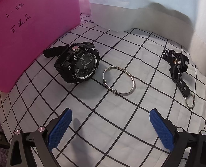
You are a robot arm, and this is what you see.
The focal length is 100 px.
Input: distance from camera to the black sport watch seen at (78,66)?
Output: Approx. 120 millimetres
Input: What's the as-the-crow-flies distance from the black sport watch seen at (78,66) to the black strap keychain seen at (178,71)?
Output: Approx. 160 millimetres
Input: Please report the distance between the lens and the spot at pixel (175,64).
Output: Approx. 128 millimetres
